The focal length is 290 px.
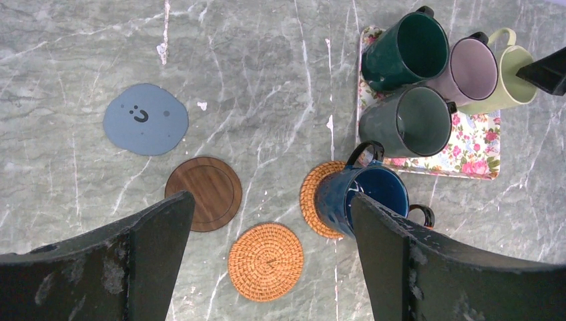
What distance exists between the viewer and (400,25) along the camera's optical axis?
37.8cm

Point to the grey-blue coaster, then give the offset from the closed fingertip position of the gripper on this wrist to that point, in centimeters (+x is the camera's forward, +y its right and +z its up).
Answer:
[145,119], offset (18.5, -15.3, 6.7)

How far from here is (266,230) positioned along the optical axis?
371 mm

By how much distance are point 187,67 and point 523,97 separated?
1.603 feet

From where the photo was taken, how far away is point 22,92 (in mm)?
298

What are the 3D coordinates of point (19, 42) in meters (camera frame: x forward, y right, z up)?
(0.300, -0.276, 0.126)

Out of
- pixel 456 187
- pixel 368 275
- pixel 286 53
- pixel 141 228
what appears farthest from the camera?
pixel 456 187

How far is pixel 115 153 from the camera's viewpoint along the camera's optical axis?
12.73 inches

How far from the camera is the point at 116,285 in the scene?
8.2cm

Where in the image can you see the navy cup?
(372,193)

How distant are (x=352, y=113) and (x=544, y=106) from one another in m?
0.46

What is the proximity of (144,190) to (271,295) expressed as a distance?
0.671 feet

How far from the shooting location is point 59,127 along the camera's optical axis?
0.31 meters

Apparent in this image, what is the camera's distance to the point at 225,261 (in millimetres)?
356

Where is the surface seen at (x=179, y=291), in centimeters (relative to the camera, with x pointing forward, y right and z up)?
(33.7, -12.0, -15.1)

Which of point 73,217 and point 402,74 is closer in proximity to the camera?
point 73,217

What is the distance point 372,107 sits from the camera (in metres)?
0.41

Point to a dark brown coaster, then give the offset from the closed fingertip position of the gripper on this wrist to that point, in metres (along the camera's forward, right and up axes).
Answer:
(203,194), offset (0.197, -0.088, -0.022)

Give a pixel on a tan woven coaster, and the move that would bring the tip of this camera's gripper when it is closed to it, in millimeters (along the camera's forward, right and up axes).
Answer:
(313, 196), offset (246, 49, -30)

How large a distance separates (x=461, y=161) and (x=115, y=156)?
0.52 metres

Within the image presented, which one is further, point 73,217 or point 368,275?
point 73,217
